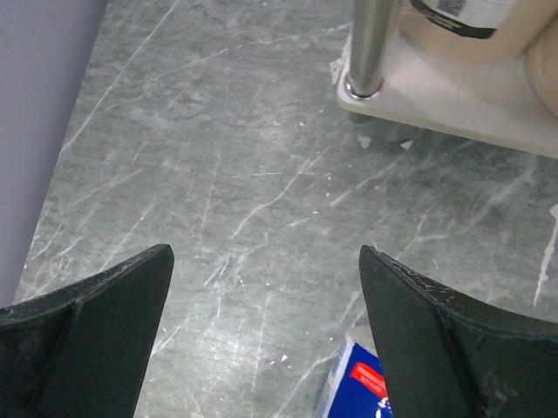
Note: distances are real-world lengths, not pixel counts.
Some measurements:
Going straight from the spot at pixel 545,44 to the spot at pixel 554,192 covers 138 millimetres.
The spot at pixel 50,295 lies at roughly 91 millimetres from the camera.
In terms of distance to the camera, between the spot at pixel 398,253 and the spot at pixel 545,44 the larger belongs to the spot at pixel 398,253.
Between the spot at pixel 216,333 and the spot at pixel 454,292, the distance is 289 millimetres.
The distance between the lens and the spot at pixel 454,292 is 92 millimetres.
